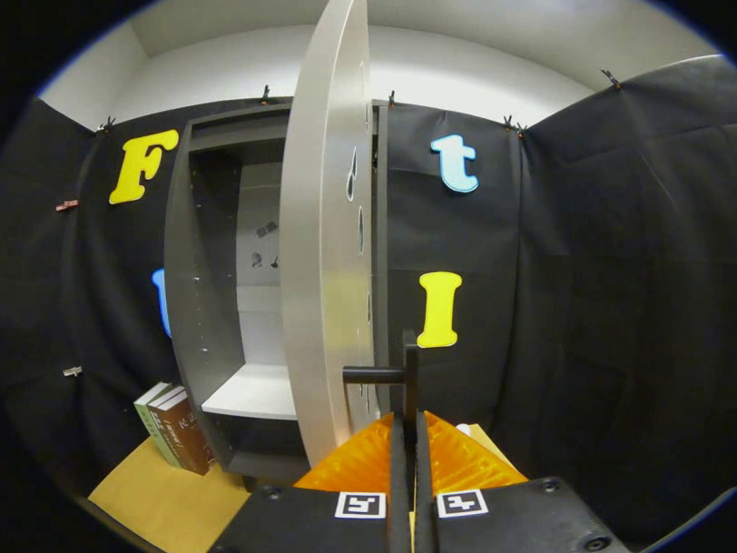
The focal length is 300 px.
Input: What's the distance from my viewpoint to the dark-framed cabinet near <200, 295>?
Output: roughly 52.8 cm
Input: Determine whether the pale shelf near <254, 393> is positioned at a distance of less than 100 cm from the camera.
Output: yes
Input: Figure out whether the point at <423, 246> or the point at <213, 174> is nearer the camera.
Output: the point at <213, 174>
